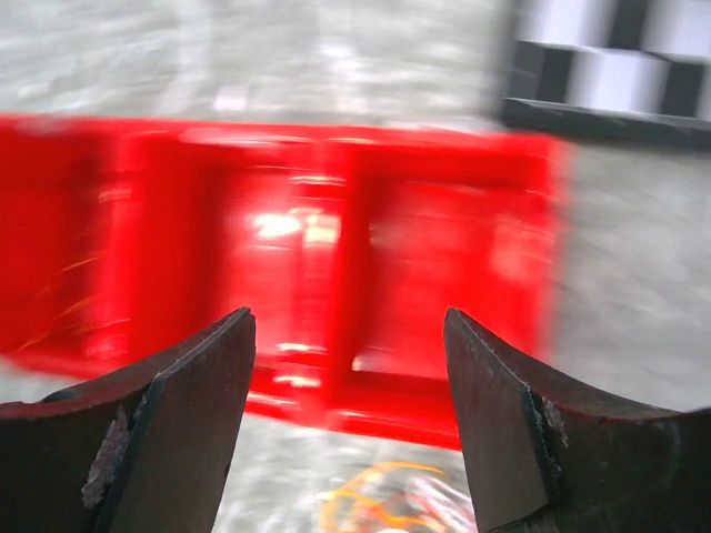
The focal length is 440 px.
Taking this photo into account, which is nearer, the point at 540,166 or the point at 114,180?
the point at 540,166

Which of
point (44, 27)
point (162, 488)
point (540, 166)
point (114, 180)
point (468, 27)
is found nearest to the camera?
point (162, 488)

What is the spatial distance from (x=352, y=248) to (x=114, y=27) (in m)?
0.271

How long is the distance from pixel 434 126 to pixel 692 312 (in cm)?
20.0

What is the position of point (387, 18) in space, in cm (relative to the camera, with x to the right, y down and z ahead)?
(1.6, -17.1, 30.2)

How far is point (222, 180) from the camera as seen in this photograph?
31.8cm

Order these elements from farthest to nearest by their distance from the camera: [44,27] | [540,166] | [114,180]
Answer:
[44,27] → [114,180] → [540,166]

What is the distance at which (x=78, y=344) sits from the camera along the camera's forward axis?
0.308 metres

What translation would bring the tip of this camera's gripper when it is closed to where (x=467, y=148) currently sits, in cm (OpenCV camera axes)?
(5.7, -7.6, 6.8)

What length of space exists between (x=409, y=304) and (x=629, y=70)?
19.4 cm

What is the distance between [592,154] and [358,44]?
175 mm

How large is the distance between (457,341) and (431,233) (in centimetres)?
17.2

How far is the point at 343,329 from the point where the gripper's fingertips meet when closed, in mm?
119

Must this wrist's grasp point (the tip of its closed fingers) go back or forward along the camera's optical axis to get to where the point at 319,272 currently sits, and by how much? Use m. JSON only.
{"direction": "forward", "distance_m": 0.092}

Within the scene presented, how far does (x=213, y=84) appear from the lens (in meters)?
0.326

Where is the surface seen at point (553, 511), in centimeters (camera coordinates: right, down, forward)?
(2.9, 3.8, 6.7)

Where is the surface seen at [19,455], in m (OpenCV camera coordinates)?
(-0.040, 0.022, 0.051)

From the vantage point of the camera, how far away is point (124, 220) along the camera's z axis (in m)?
0.255

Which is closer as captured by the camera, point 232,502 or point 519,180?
point 519,180

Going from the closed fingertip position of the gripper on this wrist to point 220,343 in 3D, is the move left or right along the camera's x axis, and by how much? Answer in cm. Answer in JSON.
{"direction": "left", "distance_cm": 3.2}

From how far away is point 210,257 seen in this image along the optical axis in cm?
31.5

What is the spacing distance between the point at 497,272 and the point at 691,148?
131mm

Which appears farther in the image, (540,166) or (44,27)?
(44,27)

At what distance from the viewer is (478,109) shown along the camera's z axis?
29.0cm

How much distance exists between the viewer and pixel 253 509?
32.0 centimetres

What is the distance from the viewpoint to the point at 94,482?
0.063 m

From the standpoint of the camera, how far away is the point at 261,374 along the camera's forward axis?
290 mm
